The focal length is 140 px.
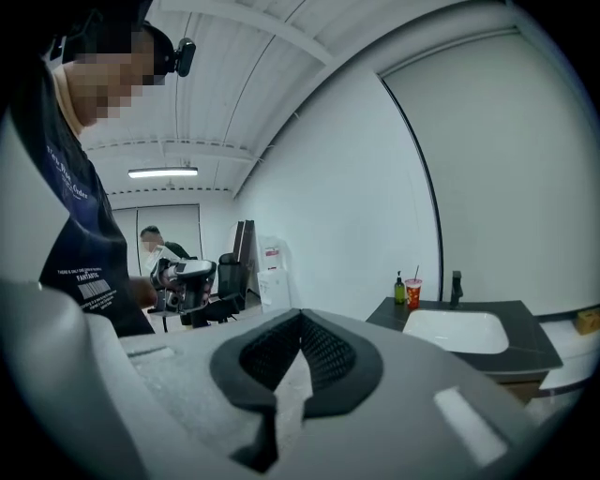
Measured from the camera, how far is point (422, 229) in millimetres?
662

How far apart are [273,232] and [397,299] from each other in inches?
68.72

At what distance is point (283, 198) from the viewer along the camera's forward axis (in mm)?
1772

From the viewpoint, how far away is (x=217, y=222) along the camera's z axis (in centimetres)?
346.6

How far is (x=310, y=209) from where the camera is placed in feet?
4.575

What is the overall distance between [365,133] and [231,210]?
12.276ft

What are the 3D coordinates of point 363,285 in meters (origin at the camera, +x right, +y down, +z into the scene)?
(0.478, 0.366, 0.998)

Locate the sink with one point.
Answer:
(457,331)

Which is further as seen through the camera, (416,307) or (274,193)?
(274,193)

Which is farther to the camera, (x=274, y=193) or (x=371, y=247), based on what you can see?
(x=274, y=193)

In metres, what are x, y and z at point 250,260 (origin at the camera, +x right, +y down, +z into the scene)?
(-0.997, 0.443, 2.686)

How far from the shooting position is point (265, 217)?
224.4cm

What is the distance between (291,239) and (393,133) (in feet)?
4.699

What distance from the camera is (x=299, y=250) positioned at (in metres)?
1.595

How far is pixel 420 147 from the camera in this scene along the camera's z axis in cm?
66.4

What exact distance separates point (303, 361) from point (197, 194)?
4173mm

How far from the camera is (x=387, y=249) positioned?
842mm

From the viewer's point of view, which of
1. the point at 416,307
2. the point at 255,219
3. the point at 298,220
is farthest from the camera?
the point at 255,219
